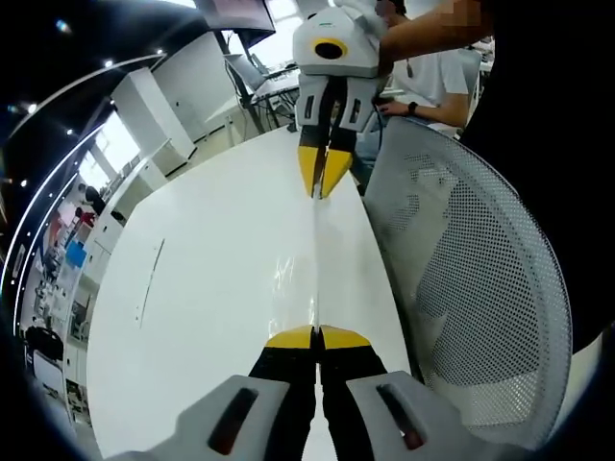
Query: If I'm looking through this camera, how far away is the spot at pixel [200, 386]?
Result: About 232 mm.
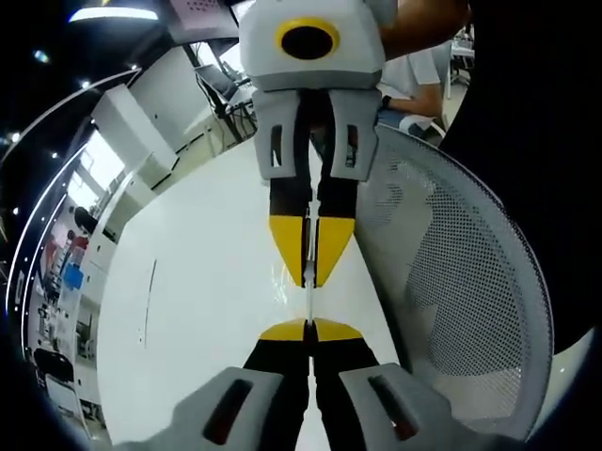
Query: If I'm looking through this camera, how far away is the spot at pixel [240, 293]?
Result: About 340 mm.
